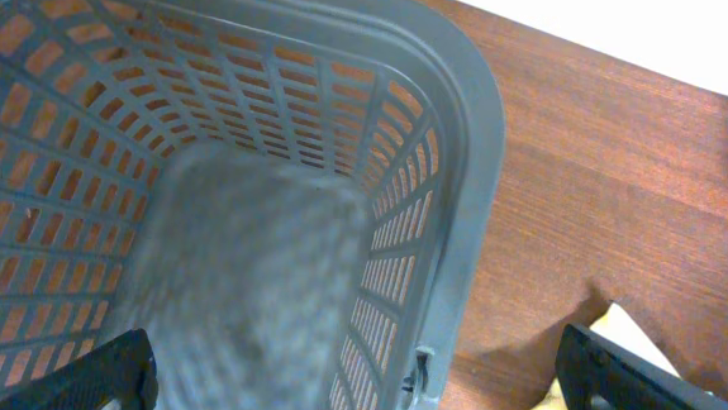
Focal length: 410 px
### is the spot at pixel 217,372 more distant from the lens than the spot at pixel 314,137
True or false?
true

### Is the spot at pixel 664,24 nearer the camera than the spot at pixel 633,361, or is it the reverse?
spot at pixel 633,361

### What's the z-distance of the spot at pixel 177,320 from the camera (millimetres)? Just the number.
411

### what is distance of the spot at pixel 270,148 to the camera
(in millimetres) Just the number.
411

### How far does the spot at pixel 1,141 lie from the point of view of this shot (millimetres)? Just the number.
256

